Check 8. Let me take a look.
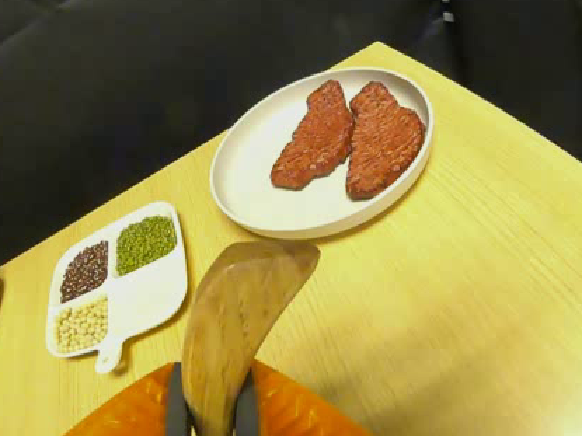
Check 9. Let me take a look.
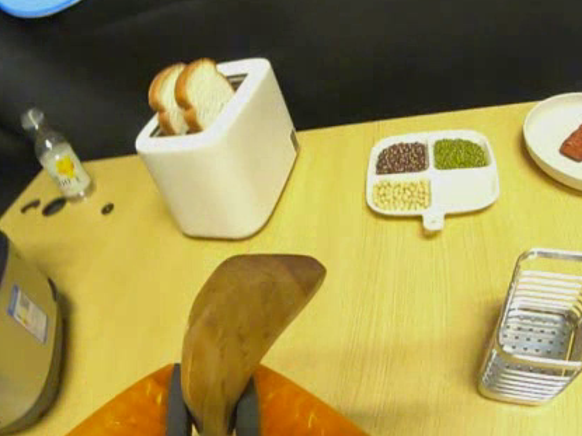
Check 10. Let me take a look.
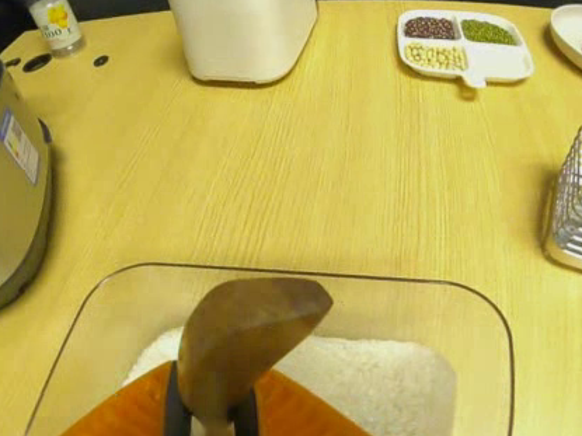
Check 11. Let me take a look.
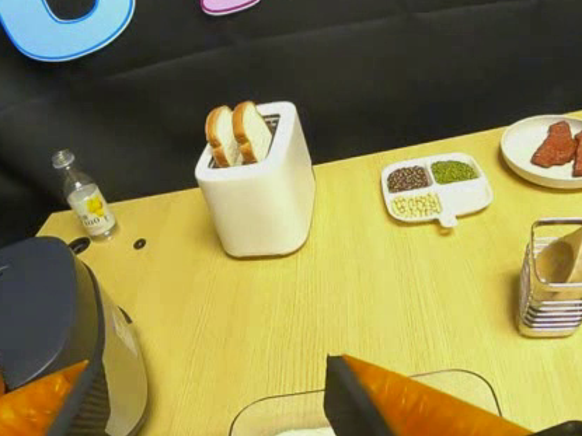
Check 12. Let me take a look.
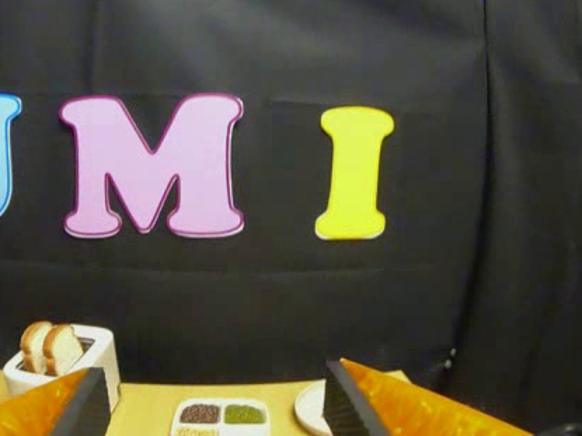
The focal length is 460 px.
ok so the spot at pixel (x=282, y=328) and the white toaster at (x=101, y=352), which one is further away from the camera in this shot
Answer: The spot at pixel (x=282, y=328)
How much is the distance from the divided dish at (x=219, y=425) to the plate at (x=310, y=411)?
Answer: 15.4 cm
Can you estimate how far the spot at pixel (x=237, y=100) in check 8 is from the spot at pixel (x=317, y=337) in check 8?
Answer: 45.8 cm
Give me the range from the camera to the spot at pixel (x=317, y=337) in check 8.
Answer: 27.8 cm
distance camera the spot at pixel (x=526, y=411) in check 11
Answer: 35.7 cm
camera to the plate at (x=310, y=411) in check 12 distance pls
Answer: 70.7 cm
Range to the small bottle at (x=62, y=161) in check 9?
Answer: 69.0 cm
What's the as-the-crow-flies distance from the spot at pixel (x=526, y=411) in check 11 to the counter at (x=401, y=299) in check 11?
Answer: 22.8 cm
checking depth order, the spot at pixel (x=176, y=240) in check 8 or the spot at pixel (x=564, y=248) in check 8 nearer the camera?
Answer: The spot at pixel (x=564, y=248) in check 8
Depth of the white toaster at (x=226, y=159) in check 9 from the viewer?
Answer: 48.6 cm
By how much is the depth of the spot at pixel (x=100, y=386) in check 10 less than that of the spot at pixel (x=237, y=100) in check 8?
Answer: 35.0 cm
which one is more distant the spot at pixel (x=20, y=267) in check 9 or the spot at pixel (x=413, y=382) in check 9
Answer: The spot at pixel (x=20, y=267) in check 9
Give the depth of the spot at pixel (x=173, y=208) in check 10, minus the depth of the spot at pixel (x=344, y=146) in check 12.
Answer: -54.0 cm
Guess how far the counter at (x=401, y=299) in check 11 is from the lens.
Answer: 53.4 cm
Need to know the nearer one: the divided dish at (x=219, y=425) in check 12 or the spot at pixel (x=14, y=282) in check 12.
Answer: The divided dish at (x=219, y=425) in check 12
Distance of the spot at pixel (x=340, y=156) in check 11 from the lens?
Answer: 94.8 cm
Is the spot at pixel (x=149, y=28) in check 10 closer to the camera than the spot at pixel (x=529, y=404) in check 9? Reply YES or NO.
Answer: NO
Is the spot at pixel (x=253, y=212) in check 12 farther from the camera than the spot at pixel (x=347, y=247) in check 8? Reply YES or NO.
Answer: YES
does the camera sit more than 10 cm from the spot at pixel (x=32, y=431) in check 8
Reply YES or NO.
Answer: YES
